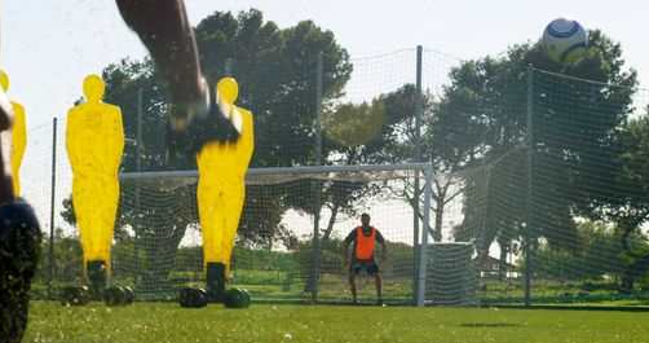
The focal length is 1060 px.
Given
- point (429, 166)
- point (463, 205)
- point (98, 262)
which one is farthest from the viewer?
point (463, 205)

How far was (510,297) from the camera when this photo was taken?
642 inches

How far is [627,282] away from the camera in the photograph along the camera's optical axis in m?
17.5

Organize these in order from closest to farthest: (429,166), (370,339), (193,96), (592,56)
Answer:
(193,96) → (370,339) → (429,166) → (592,56)

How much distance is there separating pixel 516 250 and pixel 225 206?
901 centimetres

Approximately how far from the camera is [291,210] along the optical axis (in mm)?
16401

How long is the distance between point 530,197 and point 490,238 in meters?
1.52

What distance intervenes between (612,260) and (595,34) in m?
20.7

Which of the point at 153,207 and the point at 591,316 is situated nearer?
the point at 591,316

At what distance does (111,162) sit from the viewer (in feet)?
30.6

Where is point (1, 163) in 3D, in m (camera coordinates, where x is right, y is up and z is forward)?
(-0.89, 0.02, 2.92)

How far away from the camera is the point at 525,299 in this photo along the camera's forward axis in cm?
1565

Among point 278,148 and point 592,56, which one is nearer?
point 278,148

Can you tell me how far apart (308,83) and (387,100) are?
4.57 ft

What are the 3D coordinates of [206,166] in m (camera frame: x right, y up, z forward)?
(-0.97, 0.04, 8.73)

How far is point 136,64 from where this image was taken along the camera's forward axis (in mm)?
19483

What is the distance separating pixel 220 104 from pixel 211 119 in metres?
0.10

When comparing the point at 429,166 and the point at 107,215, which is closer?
the point at 107,215

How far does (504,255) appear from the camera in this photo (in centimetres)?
1807

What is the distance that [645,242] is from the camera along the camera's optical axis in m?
17.3

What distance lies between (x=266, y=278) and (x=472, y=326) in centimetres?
1080

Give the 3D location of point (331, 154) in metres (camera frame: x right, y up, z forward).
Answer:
(0.14, 0.34, 21.17)

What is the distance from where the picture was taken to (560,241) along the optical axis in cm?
1829
